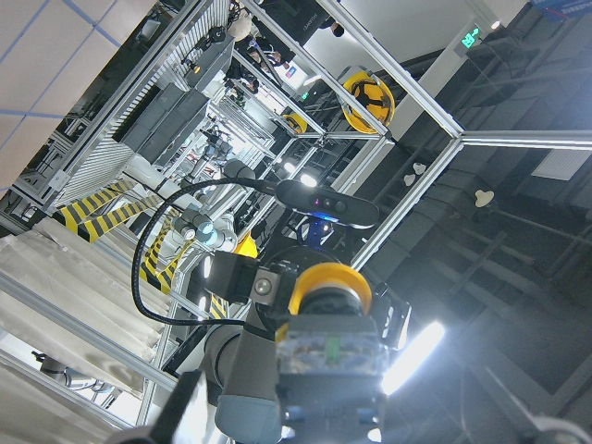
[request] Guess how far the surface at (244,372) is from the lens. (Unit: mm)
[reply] It's about 426 mm away.
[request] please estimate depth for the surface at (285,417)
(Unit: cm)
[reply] Depth: 21.7 cm.
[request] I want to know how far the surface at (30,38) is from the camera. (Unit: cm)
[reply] Maybe 71.3 cm.
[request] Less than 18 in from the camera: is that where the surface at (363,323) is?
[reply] yes
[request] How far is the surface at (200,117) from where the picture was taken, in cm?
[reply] Roughly 199.4 cm from the viewpoint.
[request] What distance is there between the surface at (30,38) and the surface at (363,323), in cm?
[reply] 77.8 cm
